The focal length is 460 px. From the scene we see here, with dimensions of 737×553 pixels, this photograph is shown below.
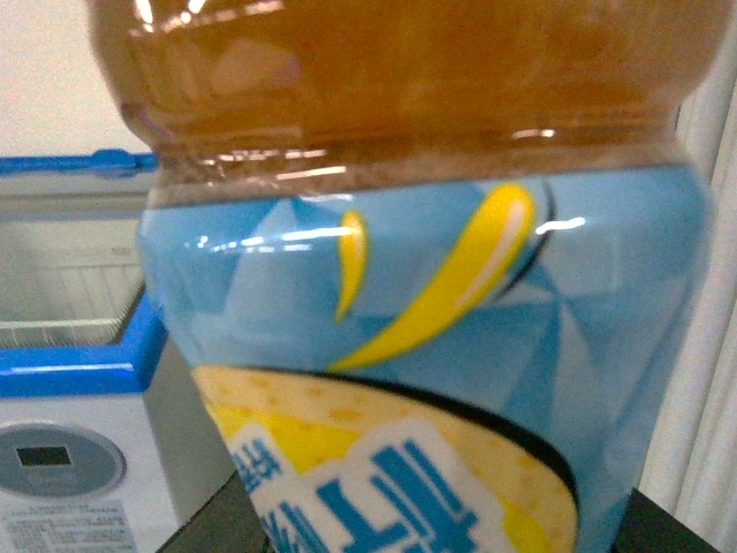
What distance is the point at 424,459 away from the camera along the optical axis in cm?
8.8

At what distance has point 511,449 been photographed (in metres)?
0.09

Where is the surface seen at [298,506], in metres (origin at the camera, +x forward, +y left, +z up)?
(0.092, 0.014, -0.045)

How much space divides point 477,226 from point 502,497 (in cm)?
9.8

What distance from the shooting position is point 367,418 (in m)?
0.10

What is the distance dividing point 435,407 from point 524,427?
2.0 cm

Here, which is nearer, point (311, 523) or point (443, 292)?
point (311, 523)

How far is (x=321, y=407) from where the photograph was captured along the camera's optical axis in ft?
0.36

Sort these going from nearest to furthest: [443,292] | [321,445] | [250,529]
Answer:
[250,529], [321,445], [443,292]

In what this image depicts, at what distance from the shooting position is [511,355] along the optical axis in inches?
4.72

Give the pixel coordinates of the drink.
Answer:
(415,298)

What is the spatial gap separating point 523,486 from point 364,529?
0.103ft

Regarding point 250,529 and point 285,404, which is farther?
point 285,404

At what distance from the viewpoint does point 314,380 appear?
0.14m

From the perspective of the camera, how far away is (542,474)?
0.09 meters

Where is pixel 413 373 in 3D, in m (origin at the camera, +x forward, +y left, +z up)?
(0.118, -0.012, -0.024)

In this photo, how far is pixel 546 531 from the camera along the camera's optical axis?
0.279ft

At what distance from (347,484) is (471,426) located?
0.03m
